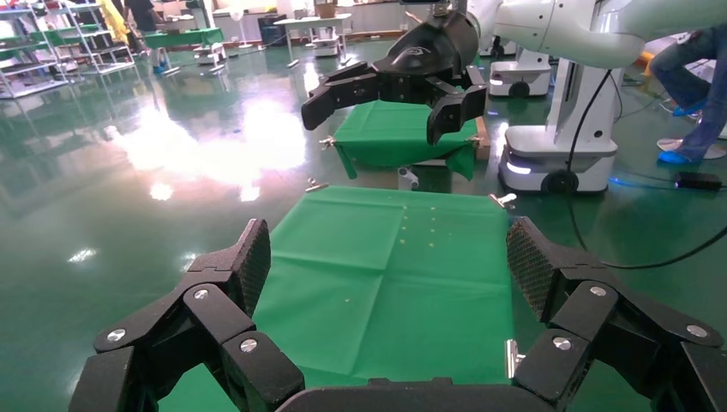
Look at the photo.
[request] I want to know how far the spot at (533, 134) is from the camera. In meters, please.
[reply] 2.284 meters
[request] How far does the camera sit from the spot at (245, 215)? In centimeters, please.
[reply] 231.4 centimeters
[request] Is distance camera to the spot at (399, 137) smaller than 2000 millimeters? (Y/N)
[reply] Y
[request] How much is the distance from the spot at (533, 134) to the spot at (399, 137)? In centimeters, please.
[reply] 118.1 centimeters
